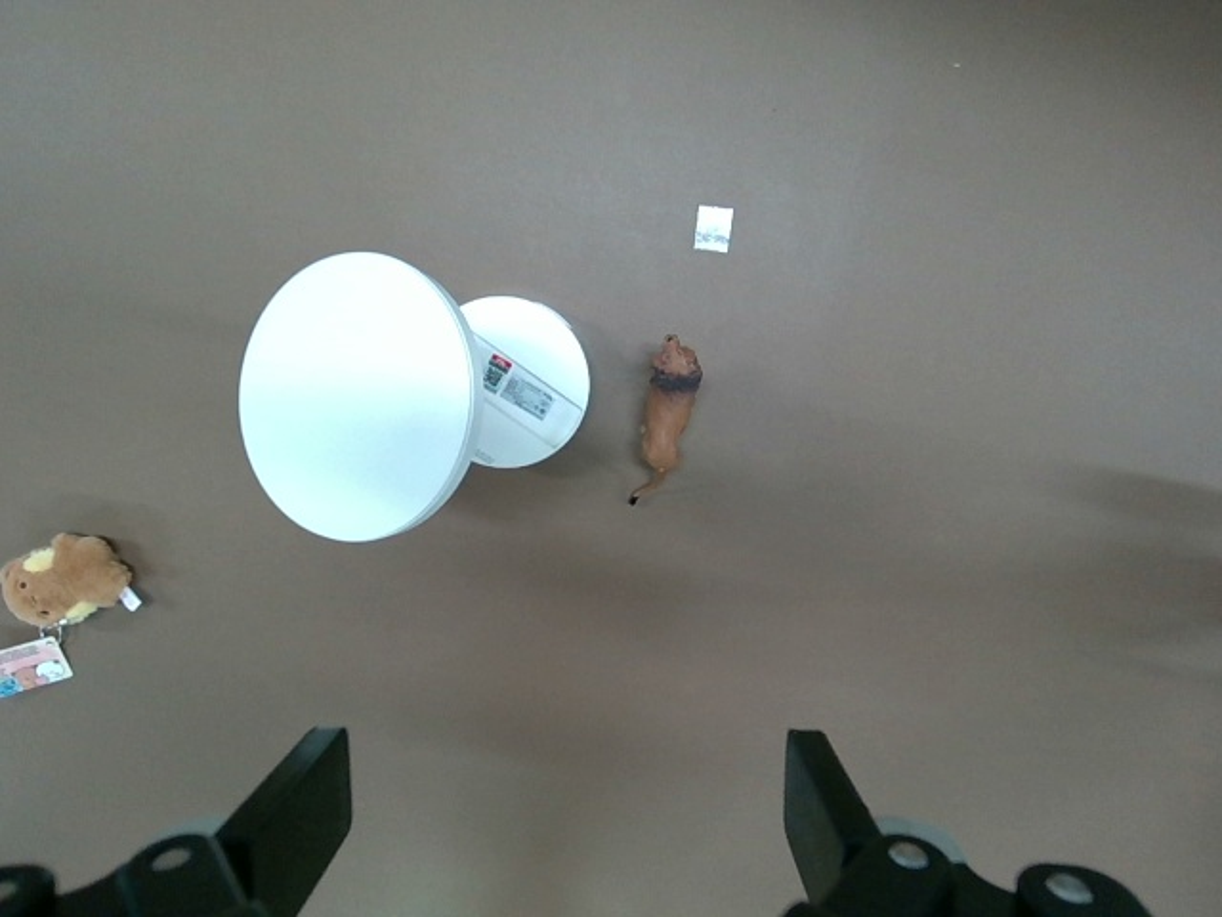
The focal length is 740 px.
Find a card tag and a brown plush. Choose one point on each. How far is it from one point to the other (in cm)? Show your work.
Card tag: at (35, 663), depth ~ 58.1 cm
Brown plush: at (73, 577), depth ~ 53.8 cm
Gap in the image plane ~ 9.7 cm
Depth gap = 58.1 - 53.8 = 4.3 cm
Total distance = sqrt(gap in the image plane**2 + depth gap**2) = sqrt(9.7**2 + 4.3**2) = 10.6 cm
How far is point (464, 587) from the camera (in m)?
0.569
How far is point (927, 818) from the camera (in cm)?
61.1
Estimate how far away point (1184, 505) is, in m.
0.557
